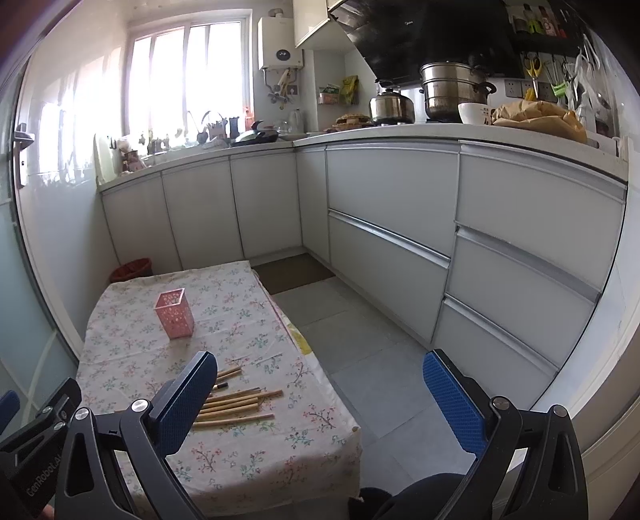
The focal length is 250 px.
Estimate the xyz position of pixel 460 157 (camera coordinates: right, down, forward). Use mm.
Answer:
(343, -306, 478)

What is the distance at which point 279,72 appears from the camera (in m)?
1.423

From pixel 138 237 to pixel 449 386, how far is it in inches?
60.32

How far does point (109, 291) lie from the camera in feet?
2.229

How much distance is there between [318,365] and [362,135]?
0.770 m

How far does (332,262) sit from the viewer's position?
1.346 m

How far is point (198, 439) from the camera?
309 mm

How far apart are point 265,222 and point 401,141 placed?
1018 mm

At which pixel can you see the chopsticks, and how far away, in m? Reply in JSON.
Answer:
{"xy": [240, 403], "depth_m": 0.380}

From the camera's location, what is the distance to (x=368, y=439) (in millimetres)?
595

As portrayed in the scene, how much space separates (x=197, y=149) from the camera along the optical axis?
1475 millimetres

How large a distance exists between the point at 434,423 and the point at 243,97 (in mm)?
2355

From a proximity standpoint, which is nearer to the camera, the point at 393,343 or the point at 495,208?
the point at 495,208

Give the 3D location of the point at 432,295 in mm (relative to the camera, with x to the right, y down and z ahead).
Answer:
(359, 46, 737)

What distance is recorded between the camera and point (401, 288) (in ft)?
2.873

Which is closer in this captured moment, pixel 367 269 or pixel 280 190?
pixel 367 269

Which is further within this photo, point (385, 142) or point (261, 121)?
point (261, 121)

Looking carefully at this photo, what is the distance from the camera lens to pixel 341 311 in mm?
1150
